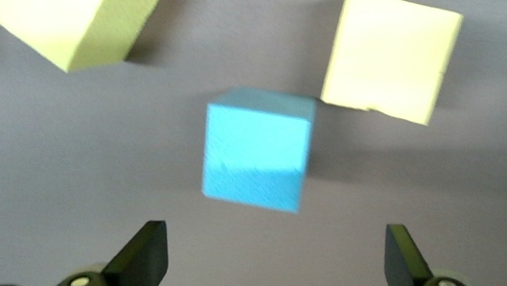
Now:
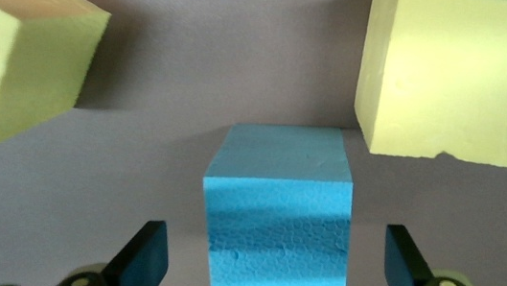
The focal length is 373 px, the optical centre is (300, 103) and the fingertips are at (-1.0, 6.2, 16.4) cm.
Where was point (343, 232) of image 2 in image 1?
[299, 157]
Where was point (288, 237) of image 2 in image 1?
[261, 157]
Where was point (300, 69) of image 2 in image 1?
[289, 50]
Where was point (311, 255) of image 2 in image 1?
[276, 173]
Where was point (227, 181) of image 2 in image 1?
[225, 111]
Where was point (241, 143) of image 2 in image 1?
[239, 95]
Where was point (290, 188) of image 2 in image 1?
[267, 120]
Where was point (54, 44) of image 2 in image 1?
[122, 8]
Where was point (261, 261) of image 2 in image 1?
[241, 174]
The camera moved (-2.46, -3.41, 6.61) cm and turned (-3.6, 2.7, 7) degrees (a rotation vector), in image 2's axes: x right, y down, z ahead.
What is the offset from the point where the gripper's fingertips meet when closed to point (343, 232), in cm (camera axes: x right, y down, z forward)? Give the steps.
Same point in image 1: (299, 157)
Lens distortion: small
With the camera's turn undone = (299, 157) rotated by (3.6, -2.7, -7) degrees = (287, 134)
Shift in y = 134 - 232 = -98 px
Pixels from centre = 134 - 103 = 31 px
Depth = (focal length · move down - pixels from centre · move ahead) / shift = (373 · (-3.41) - 31 · 6.61) / (-98) = (-1271.93 - 204.91) / (-98) = -1476.84 / (-98) = 15.1 cm
Right of the camera = (x - centre x) · depth / focal length = (343 - 300) · 15.1 / 373 = 1.7 cm
Down from the camera = (y - centre y) · depth / focal length = (232 - 103) · 15.1 / 373 = 5.2 cm
From the fingertips = (right, down, depth) - fingertips = (1.7, 5.2, 15.1) - (-1.0, 6.2, 16.4) = (2.7, -1.0, -1.3) cm
Between the fingers? maybe
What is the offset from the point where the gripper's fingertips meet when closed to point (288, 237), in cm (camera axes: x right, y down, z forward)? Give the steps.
Same point in image 1: (261, 157)
Lens distortion: small
With the camera's turn undone = (261, 157) rotated by (3.6, -2.7, -7) degrees = (249, 139)
Shift in y = 139 - 237 = -98 px
Pixels from centre = 139 - 103 = 36 px
Depth = (focal length · move down - pixels from centre · move ahead) / shift = (373 · (-3.41) - 36 · 6.61) / (-98) = (-1271.93 - 237.96) / (-98) = -1509.89 / (-98) = 15.4 cm
Right of the camera = (x - centre x) · depth / focal length = (288 - 300) · 15.4 / 373 = -0.5 cm
Down from the camera = (y - centre y) · depth / focal length = (237 - 103) · 15.4 / 373 = 5.5 cm
From the fingertips = (right, down, depth) - fingertips = (-0.5, 5.5, 15.4) - (-1.0, 6.2, 16.4) = (0.5, -0.7, -1.0) cm
Between the fingers? yes
